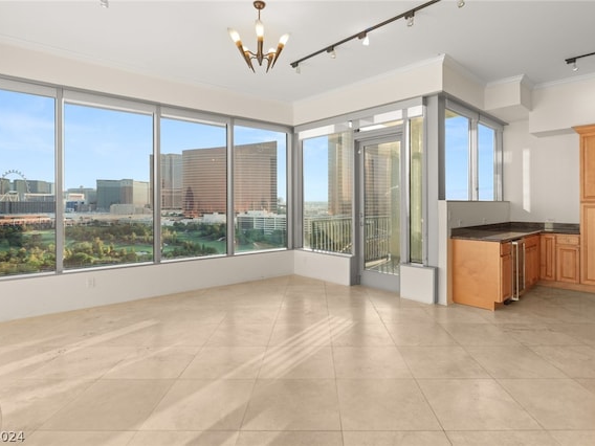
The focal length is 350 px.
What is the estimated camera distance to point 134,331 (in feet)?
12.2

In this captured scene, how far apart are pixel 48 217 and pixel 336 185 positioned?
430cm

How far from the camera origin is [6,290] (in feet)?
13.3

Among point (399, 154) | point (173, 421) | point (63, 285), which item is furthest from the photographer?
point (399, 154)

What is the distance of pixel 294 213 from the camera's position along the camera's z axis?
22.4ft

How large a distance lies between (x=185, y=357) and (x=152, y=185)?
300cm

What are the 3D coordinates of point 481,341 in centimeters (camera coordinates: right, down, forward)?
(178, 115, 343)

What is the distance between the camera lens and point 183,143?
18.2 ft

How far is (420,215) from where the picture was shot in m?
5.02

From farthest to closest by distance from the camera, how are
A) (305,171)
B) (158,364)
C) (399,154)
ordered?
(305,171)
(399,154)
(158,364)

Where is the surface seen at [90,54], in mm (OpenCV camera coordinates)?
(-2588, -2103, 4380)

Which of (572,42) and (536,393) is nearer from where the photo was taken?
(536,393)

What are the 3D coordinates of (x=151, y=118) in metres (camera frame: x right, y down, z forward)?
(-2.17, -1.55, 5.20)

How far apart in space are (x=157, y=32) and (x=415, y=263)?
14.3 ft

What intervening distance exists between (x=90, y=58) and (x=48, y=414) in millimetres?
4108

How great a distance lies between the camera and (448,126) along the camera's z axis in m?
5.16

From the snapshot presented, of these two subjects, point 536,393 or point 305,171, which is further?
point 305,171

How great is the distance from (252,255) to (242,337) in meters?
2.77

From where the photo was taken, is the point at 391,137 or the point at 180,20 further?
the point at 391,137

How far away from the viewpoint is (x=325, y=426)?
6.91 feet

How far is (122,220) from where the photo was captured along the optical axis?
4997 millimetres

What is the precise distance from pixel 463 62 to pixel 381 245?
2.80 meters

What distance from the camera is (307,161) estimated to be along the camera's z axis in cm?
671
